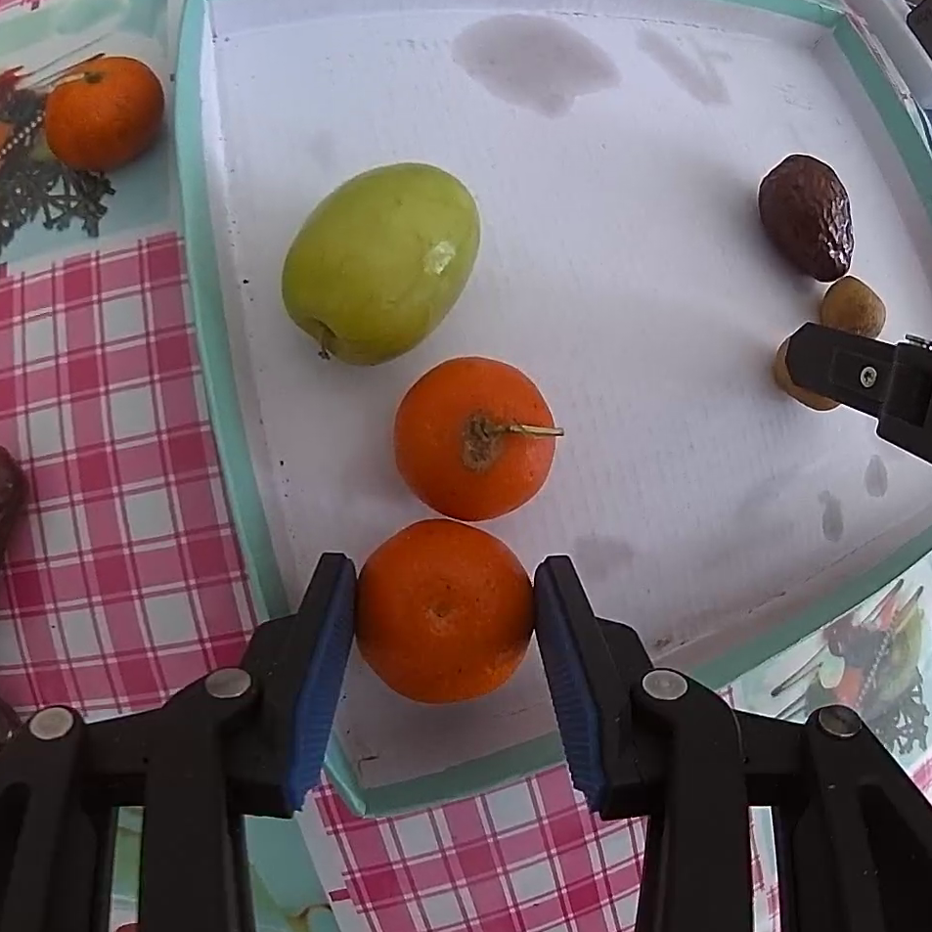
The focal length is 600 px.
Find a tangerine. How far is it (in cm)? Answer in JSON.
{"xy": [110, 105], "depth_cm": 12.5}
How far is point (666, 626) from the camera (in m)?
0.148
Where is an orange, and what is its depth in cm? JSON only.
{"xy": [446, 603], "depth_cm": 10.7}
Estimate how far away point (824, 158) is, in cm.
19.8
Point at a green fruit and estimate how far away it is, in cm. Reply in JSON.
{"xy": [380, 259], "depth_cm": 11.5}
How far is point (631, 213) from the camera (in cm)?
17.0
